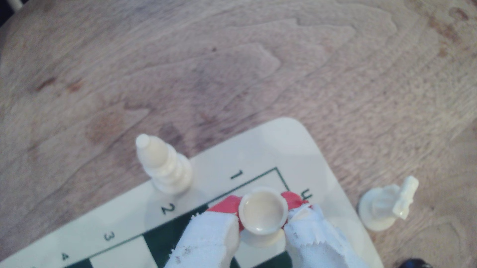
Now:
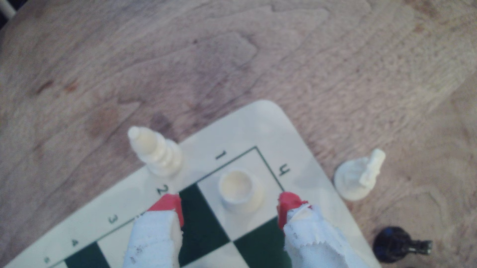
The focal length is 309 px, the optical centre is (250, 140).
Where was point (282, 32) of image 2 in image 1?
[308, 47]
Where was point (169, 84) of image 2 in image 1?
[182, 93]
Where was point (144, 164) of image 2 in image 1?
[149, 178]
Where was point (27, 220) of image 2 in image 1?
[16, 224]
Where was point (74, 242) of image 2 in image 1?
[65, 256]
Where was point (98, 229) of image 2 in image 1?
[91, 246]
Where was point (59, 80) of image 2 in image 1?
[63, 77]
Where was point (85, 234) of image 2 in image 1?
[77, 249]
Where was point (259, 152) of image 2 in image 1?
[279, 174]
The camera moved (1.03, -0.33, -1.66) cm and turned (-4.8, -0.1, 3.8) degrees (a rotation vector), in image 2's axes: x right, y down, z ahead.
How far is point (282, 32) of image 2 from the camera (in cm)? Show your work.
Same point in image 1: (308, 47)
Lens distortion: too large to triangulate
Depth by eye ~ 18.6 cm
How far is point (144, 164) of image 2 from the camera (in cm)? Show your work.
Same point in image 1: (149, 178)
Lens distortion: too large to triangulate
Depth by eye ~ 16.8 cm
